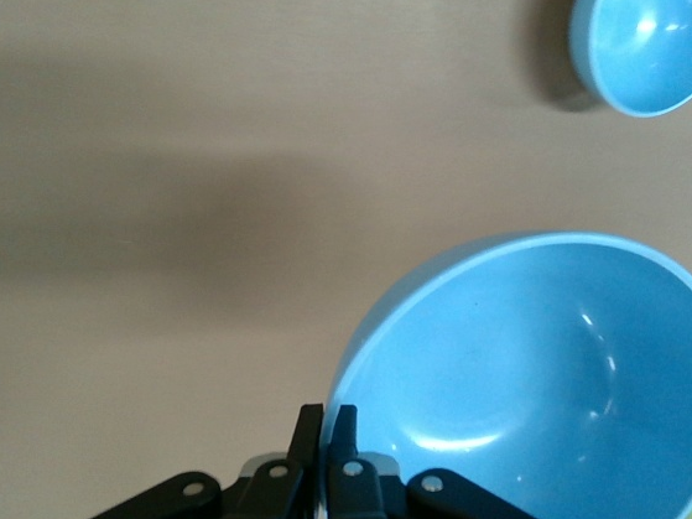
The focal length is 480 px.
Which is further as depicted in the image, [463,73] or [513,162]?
[513,162]

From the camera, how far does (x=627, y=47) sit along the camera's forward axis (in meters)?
0.372

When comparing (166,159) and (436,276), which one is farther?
(166,159)

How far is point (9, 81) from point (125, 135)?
0.068 meters

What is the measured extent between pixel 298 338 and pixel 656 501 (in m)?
0.303

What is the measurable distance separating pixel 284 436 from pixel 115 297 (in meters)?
0.208

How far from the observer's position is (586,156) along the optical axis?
16.60 inches

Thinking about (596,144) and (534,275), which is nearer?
(534,275)

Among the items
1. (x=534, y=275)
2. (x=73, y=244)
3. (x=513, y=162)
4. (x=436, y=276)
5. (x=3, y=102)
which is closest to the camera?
(x=436, y=276)

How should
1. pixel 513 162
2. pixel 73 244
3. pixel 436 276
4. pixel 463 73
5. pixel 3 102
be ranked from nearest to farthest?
1. pixel 436 276
2. pixel 3 102
3. pixel 73 244
4. pixel 463 73
5. pixel 513 162

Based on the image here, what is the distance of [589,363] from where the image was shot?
0.570 ft

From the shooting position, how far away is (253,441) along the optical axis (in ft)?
1.501

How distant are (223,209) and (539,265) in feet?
0.823

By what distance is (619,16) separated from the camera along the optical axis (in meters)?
0.361

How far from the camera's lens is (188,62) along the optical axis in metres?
0.308

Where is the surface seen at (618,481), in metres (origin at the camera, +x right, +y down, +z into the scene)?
(0.095, 0.077, 0.165)

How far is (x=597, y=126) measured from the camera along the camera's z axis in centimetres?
41.1

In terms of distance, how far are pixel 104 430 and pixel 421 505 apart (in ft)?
1.263

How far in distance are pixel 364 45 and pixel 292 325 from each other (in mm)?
229

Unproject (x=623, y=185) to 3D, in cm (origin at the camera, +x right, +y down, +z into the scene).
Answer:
(26.5, -7.1, 44.7)

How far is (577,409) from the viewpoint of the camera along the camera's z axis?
178 mm

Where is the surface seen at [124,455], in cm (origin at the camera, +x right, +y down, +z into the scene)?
(-19.3, 17.1, 42.5)

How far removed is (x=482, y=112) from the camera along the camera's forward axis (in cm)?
37.7
